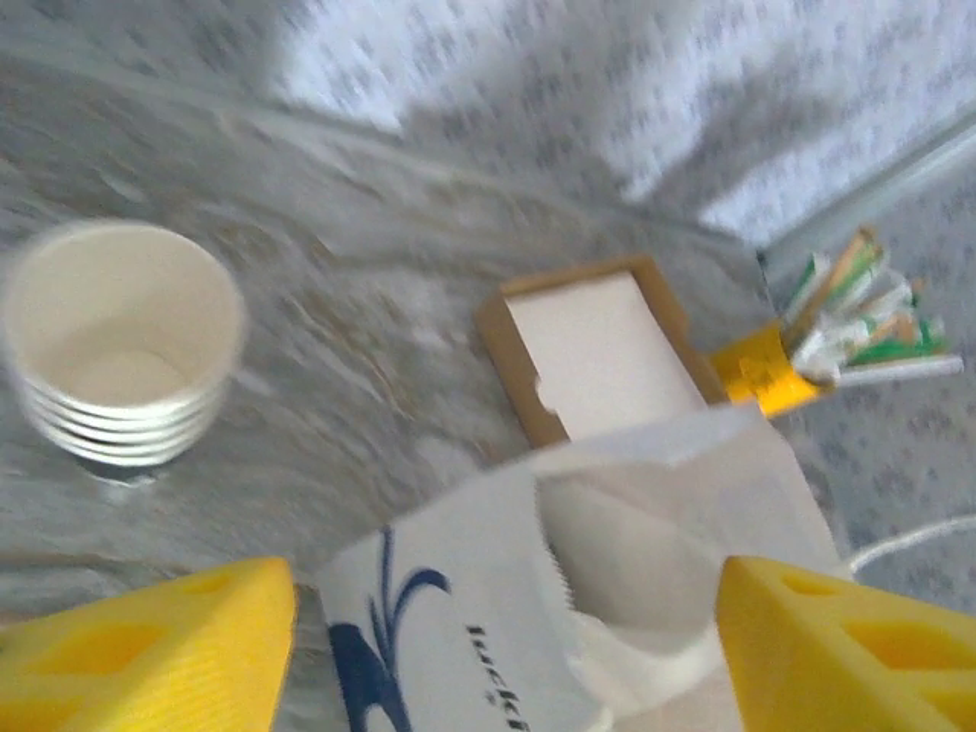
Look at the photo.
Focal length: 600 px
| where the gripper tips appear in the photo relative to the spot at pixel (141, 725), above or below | above |
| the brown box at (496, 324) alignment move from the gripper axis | left by 0.6 centimeters and down by 12.5 centimeters |
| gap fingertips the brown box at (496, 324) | 44.9 centimeters |
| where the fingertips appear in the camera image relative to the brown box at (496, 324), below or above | below |
